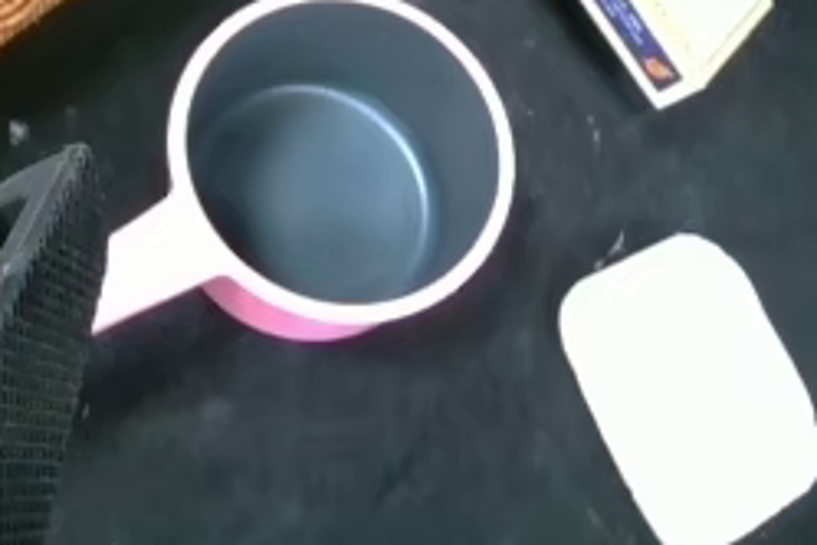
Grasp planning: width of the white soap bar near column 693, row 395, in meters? ~0.062 meters
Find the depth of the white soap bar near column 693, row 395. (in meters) ~0.306 meters
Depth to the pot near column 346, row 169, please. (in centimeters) ~31.1 centimeters
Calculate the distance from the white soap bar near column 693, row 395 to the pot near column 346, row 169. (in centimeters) ~12.0 centimeters
